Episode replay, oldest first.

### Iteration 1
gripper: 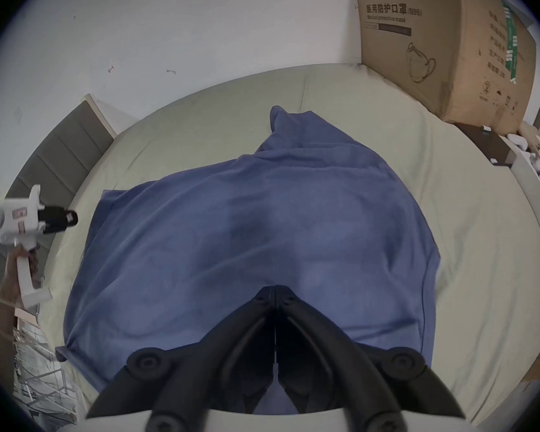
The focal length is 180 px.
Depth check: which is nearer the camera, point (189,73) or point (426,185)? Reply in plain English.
Of point (189,73) and point (426,185), the shallower in depth is point (426,185).
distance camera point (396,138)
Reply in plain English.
The distance between the lens and point (396,138) is 26.0 cm.

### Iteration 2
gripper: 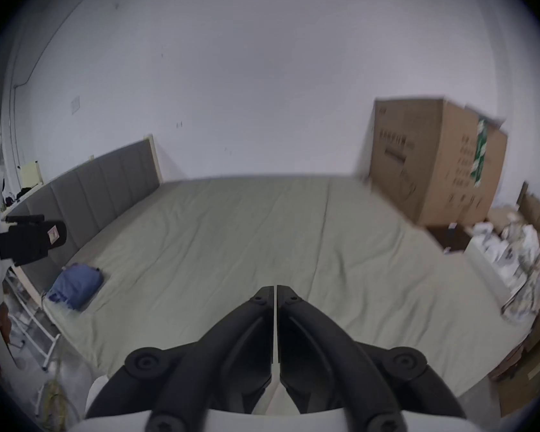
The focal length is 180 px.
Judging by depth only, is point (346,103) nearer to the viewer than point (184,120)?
Yes.
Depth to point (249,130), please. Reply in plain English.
Point (249,130) lies at roughly 103.4 cm from the camera.
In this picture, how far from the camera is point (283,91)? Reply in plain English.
By my estimate, point (283,91) is 89.3 cm from the camera.
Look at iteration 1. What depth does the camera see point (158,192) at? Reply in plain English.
Point (158,192) lies at roughly 26.3 cm from the camera.
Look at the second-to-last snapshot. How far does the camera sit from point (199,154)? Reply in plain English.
Point (199,154) has a depth from the camera of 35.2 cm.
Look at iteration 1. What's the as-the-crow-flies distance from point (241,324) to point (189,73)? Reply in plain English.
The distance separating point (241,324) and point (189,73) is roughly 102.1 cm.
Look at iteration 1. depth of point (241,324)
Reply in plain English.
The camera depth at point (241,324) is 6.9 cm.
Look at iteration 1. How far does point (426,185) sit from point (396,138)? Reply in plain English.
A straight line from point (396,138) to point (426,185) would be 11.3 cm long.
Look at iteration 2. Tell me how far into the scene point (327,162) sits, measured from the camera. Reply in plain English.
Measured from the camera, point (327,162) is 108.2 cm away.
